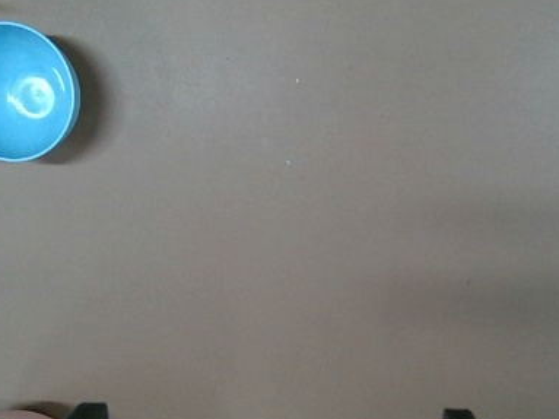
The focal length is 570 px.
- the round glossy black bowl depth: no round glossy black bowl in this image
